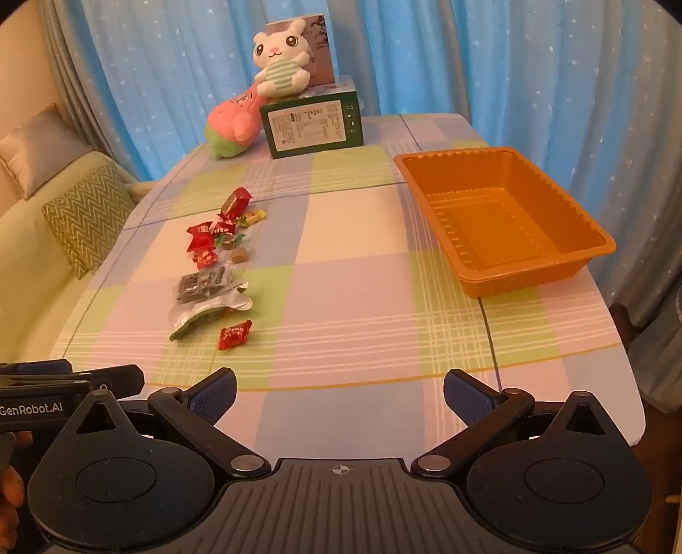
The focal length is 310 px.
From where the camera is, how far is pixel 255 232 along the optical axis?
47.6 centimetres

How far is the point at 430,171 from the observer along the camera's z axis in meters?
0.454

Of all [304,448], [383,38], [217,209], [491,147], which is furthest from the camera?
[383,38]

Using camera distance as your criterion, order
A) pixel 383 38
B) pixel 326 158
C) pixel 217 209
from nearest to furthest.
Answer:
pixel 217 209, pixel 326 158, pixel 383 38

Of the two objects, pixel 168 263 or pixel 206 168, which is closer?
pixel 168 263

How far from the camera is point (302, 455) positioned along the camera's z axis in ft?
0.817

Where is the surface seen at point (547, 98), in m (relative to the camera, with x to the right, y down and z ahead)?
(0.570, -0.537, 0.613)

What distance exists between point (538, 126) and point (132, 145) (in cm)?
168.0

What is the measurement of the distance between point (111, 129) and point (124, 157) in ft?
0.578

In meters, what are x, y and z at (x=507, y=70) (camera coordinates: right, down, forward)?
(0.477, -0.635, 0.644)

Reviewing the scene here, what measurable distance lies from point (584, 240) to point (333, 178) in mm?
420

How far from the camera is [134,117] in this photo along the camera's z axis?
1077 millimetres

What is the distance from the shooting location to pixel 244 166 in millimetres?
652

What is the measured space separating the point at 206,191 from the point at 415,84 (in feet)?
2.236

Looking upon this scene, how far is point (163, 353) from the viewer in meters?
0.344

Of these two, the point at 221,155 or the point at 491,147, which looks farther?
the point at 221,155

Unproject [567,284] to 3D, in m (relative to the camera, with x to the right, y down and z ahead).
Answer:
(0.278, -0.012, 0.319)

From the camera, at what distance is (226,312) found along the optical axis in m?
0.371

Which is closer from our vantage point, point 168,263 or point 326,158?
point 168,263

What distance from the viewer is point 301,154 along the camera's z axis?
2.113ft

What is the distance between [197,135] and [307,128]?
0.782 meters

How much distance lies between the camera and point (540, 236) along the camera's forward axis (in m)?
0.377

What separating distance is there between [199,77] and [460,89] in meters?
0.873
